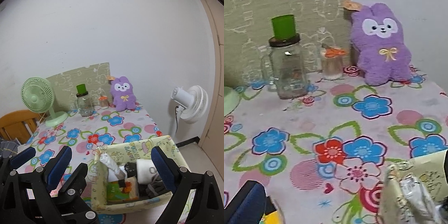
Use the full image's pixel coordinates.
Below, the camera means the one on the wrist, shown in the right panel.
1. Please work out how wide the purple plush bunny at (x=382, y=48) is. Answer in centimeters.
12.5 cm
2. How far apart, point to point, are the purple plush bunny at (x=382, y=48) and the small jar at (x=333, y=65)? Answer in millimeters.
133 mm
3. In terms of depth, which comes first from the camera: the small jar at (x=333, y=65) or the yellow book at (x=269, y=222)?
the yellow book
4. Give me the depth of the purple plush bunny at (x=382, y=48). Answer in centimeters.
59.5 cm
